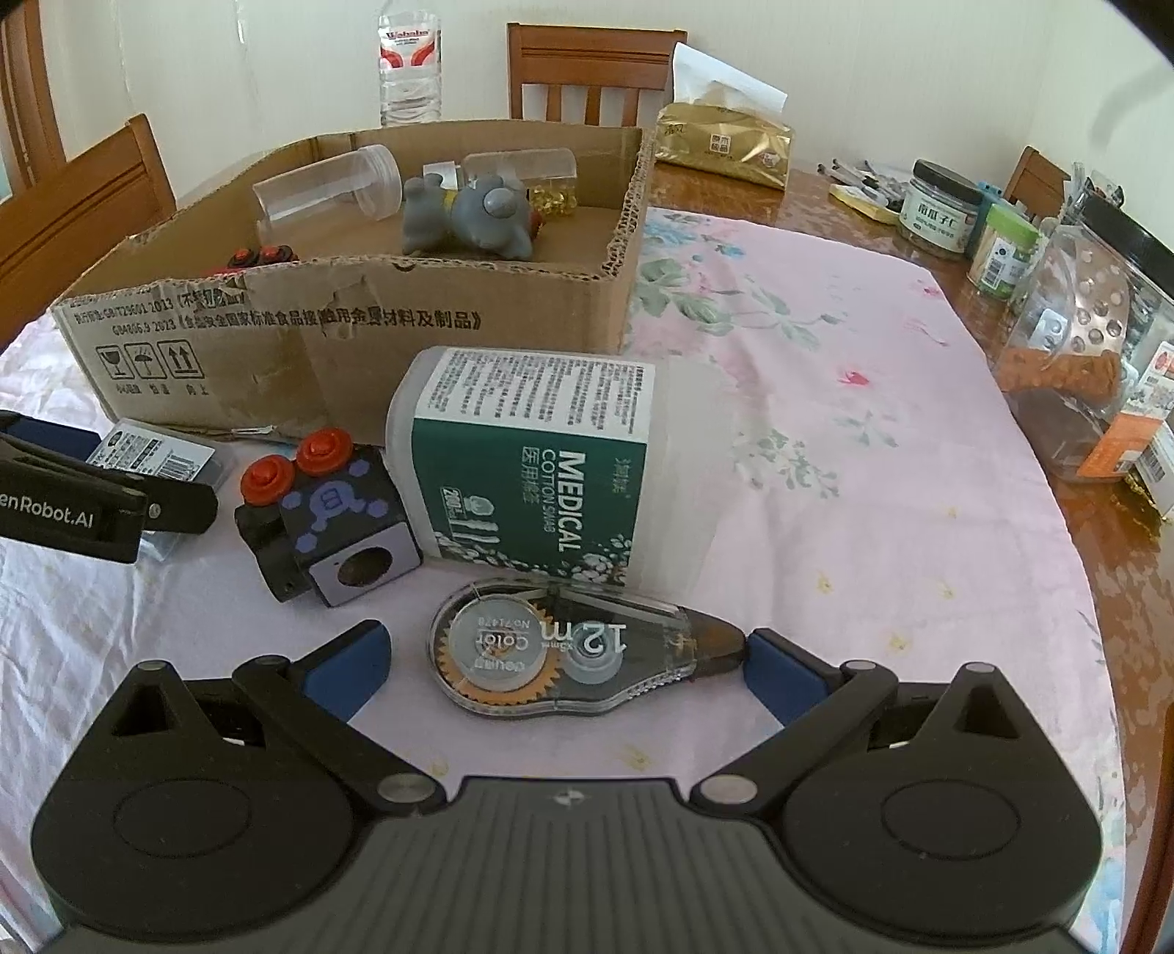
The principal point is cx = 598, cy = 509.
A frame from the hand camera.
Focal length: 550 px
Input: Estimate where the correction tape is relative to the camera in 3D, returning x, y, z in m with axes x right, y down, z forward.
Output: -0.001, 0.037, 0.140
